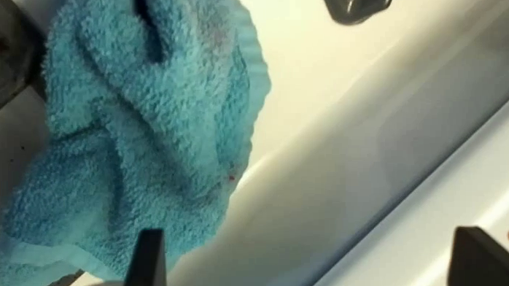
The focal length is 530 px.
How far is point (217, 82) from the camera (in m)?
0.22
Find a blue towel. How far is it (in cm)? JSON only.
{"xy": [157, 77], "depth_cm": 20.7}
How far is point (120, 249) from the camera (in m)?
0.24
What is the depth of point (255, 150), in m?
0.34
